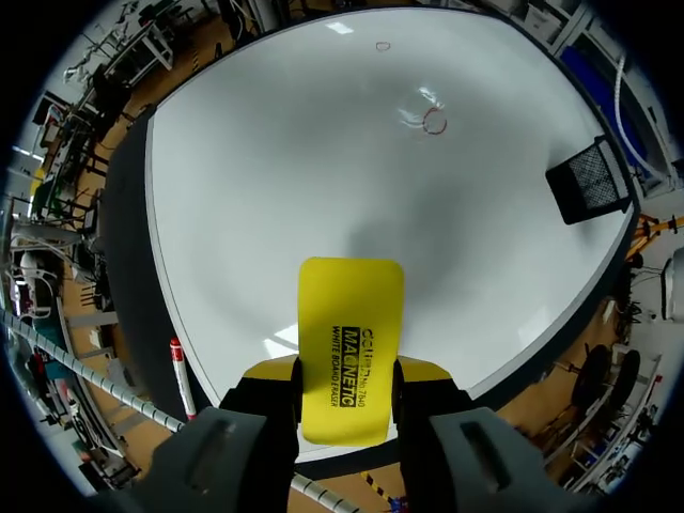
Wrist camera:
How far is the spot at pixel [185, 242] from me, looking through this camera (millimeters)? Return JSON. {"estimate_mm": 198}
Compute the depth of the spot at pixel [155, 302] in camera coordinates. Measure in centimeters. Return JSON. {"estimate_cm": 19.9}
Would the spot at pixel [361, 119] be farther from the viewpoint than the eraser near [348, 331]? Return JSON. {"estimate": true}
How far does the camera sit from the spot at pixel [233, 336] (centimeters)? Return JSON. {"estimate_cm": 19.0}
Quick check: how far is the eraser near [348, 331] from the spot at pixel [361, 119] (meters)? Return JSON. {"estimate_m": 0.203}
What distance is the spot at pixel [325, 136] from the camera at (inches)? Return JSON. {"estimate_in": 7.7}
